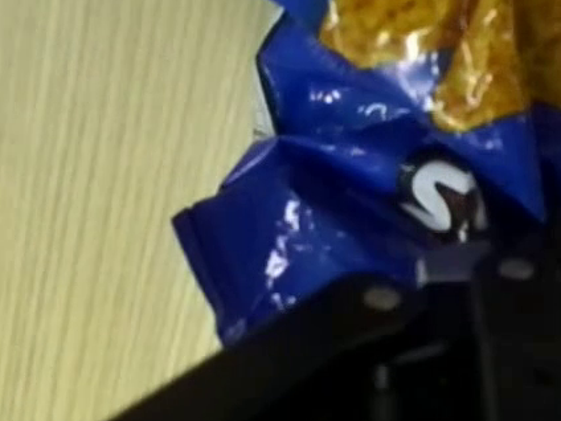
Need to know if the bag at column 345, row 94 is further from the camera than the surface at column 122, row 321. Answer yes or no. No.
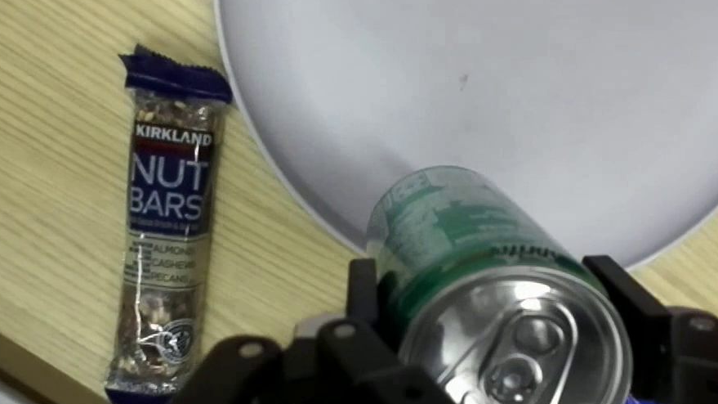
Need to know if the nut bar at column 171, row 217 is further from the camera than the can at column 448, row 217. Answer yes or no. Yes.
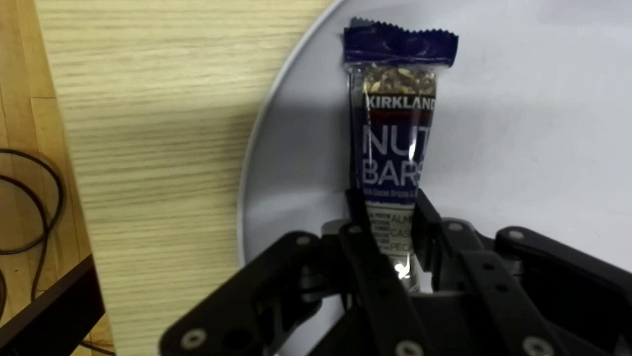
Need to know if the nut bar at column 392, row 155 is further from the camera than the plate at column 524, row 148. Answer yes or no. No.
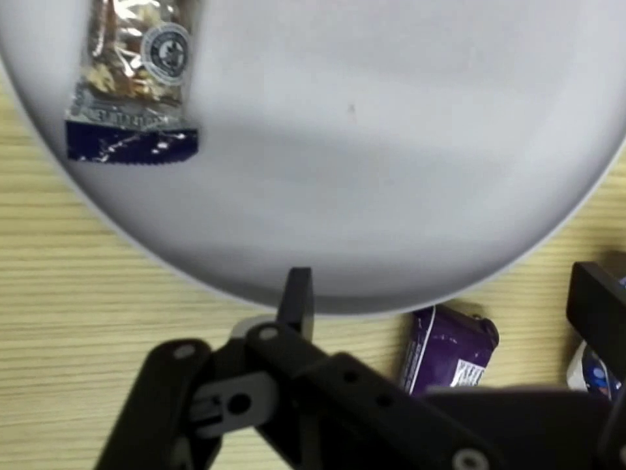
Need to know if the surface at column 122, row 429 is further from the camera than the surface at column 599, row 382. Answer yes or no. No.
